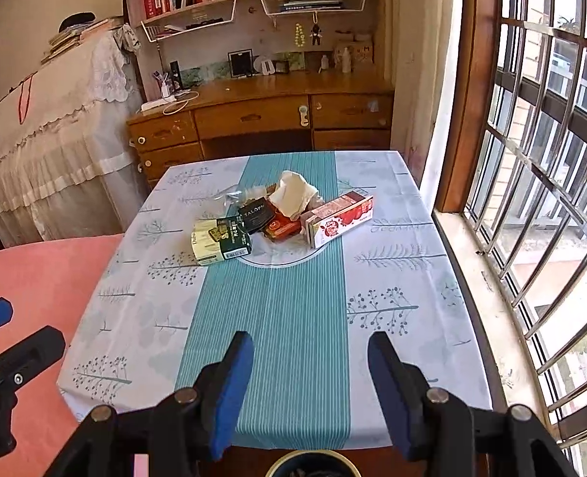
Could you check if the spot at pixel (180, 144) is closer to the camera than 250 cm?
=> Yes.
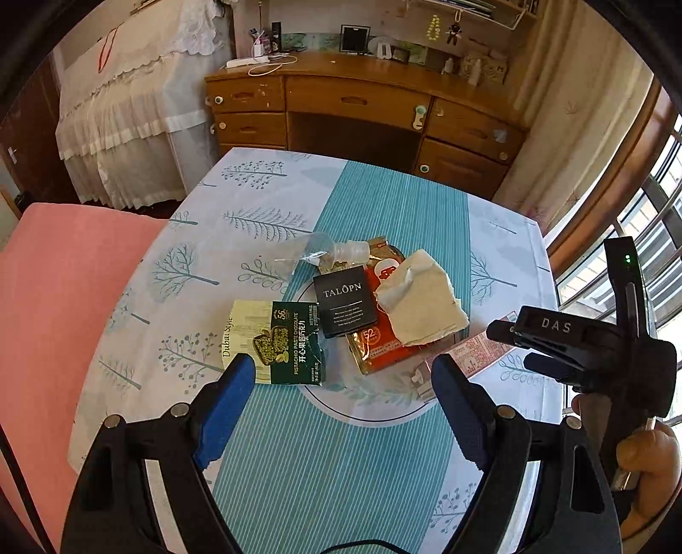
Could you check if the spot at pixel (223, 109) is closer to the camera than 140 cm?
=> Yes.
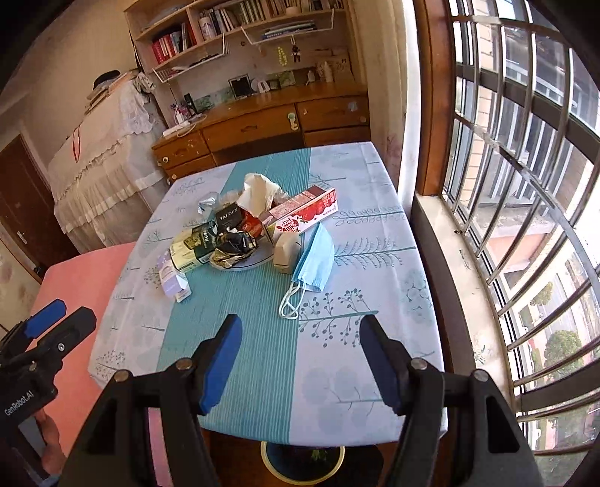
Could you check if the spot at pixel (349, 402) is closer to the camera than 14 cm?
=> No.
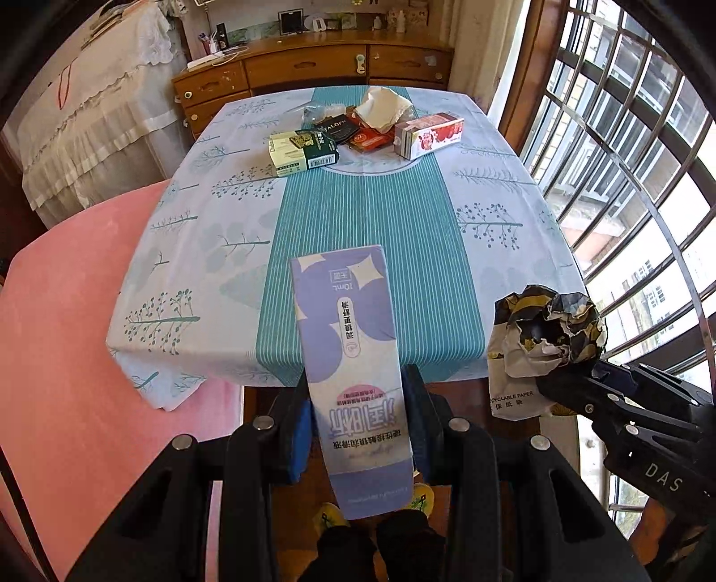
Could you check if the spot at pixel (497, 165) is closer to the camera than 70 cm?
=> Yes.
